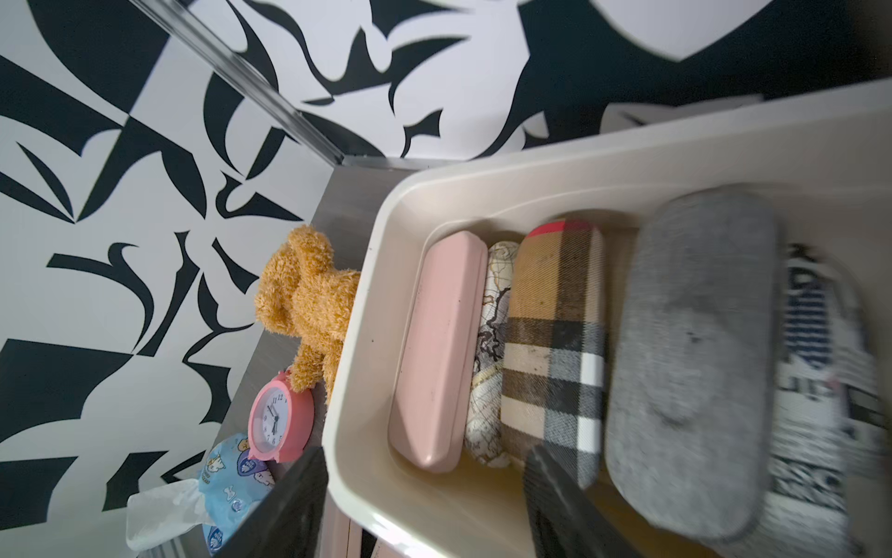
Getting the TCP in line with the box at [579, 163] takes 9 cm right and 6 cm up.
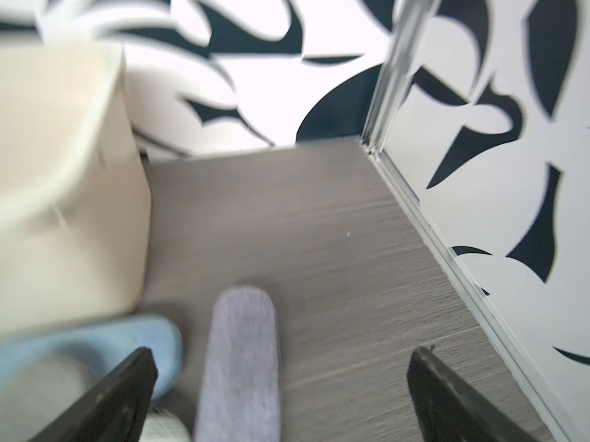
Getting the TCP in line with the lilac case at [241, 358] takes 4 cm left and 11 cm down.
